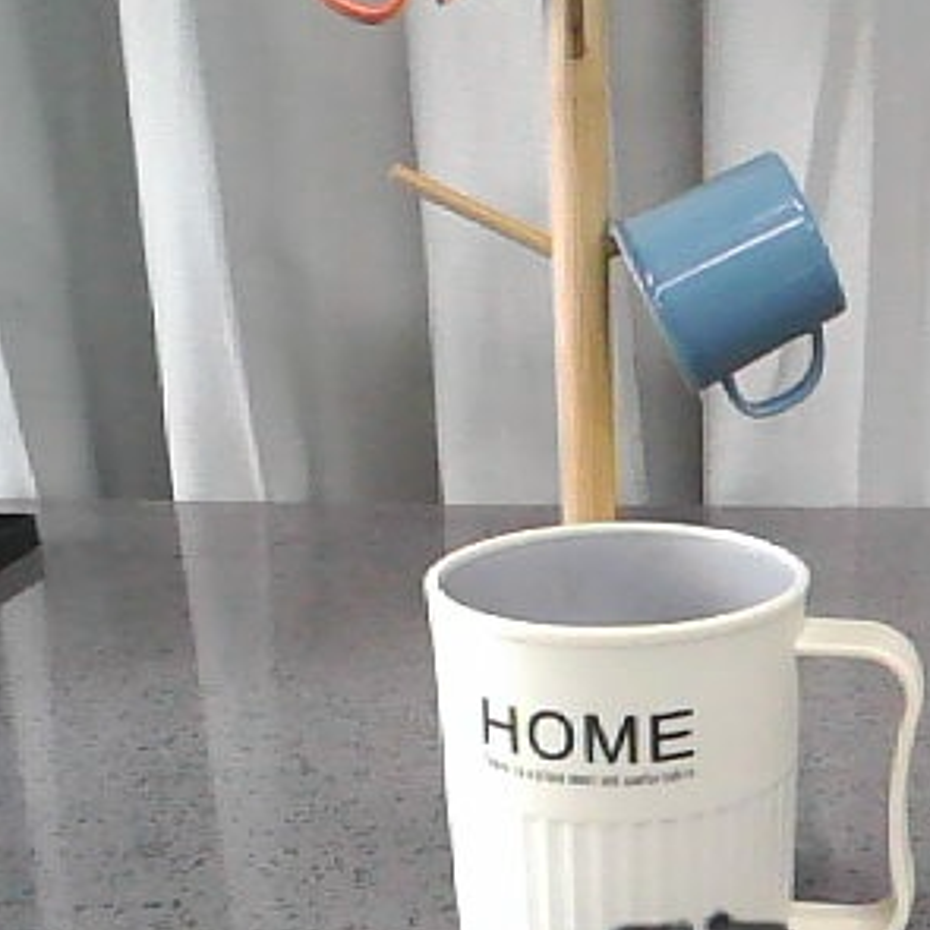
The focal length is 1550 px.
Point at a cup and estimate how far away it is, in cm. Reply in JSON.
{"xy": [736, 272], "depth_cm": 55.9}
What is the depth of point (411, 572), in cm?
66.7
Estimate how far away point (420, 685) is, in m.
0.542
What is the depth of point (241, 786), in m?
0.466
